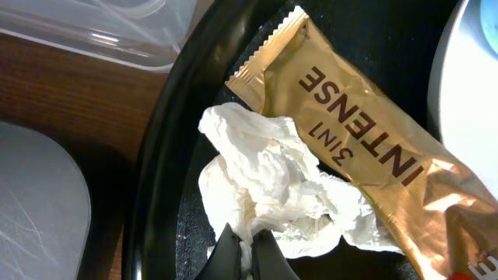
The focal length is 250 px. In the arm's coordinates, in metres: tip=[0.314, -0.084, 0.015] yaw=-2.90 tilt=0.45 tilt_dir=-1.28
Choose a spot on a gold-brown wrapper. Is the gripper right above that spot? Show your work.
Gold-brown wrapper: pixel (296, 82)
Going straight down, the gripper lands at: (248, 213)
Offset right in the image ≈ 0.019 m
Offset up in the image ≈ 0.057 m
Image right, in the arm's axes = (cos(yaw), sin(yaw)) = (cos(-2.90), sin(-2.90)) = (-0.971, -0.239)
Image up, in the arm's axes = (-sin(yaw), cos(yaw)) = (0.239, -0.971)
Move = offset right × image right + offset up × image up = 0.019 × (-0.971, -0.239) + 0.057 × (0.239, -0.971) = (-0.005, -0.060) m
New position = tip + move = (0.314, -0.084) + (-0.005, -0.060) = (0.309, -0.144) m
Length of the move = √((-0.005)² + (-0.060)²) = 0.060 m
Lined up (within 0.02 m)? 0.060 ≥ 0.02, so no
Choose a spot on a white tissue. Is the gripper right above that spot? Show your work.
White tissue: pixel (267, 190)
Going straight down, the gripper lands at: (248, 213)
Offset right in the image ≈ 0.007 m
Offset up in the image ≈ 0.018 m
Image right, in the arm's axes = (cos(yaw), sin(yaw)) = (cos(-2.90), sin(-2.90)) = (-0.971, -0.239)
Image up, in the arm's axes = (-sin(yaw), cos(yaw)) = (0.239, -0.971)
Move = offset right × image right + offset up × image up = 0.007 × (-0.971, -0.239) + 0.018 × (0.239, -0.971) = (-0.002, -0.019) m
New position = tip + move = (0.314, -0.084) + (-0.002, -0.019) = (0.312, -0.103) m
Length of the move = √((-0.002)² + (-0.019)²) = 0.019 m
Lined up (within 0.02 m)? 0.019 < 0.02, so yes
